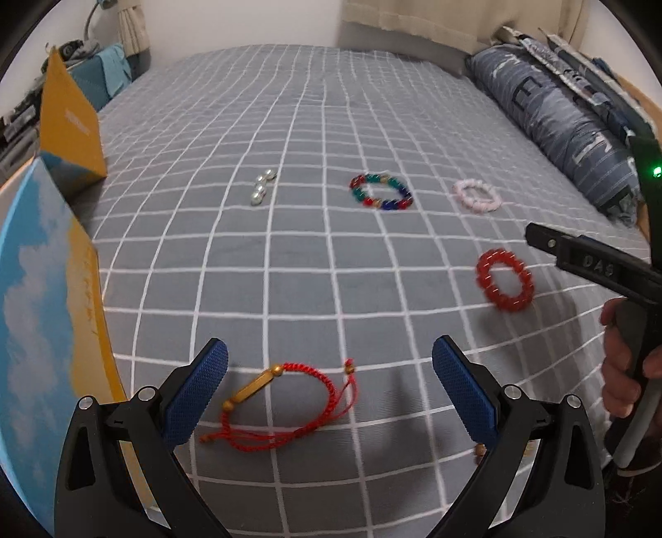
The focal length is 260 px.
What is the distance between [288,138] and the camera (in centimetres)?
32.2

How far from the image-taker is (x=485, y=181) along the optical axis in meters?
0.320

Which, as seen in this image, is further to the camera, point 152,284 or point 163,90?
point 163,90

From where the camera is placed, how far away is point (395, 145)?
346mm

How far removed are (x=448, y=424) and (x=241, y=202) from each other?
0.254 metres

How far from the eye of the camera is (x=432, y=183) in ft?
0.943

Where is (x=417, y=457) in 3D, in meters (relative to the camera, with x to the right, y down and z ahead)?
(0.056, 0.117, 0.122)

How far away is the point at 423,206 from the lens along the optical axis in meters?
0.254

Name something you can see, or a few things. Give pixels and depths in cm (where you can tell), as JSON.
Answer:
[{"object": "grey checked bed sheet", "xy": [290, 257], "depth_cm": 19.6}, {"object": "sky-print lid", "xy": [37, 331]}, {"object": "gold tube", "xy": [253, 387], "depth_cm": 13.7}]

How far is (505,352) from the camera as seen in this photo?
0.538 ft

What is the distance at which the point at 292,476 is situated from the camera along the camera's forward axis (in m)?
0.111

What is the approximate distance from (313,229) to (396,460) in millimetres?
188

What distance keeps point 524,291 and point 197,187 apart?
1.172 ft

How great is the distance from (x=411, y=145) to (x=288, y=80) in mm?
450

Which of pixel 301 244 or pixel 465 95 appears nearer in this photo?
pixel 301 244

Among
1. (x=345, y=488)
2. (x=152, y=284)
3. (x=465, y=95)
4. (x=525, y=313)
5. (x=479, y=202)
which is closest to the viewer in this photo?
(x=345, y=488)

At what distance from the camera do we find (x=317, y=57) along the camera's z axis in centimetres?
66.5

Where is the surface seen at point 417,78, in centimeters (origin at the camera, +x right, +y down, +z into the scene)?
(30.7, -67.6, 66.0)
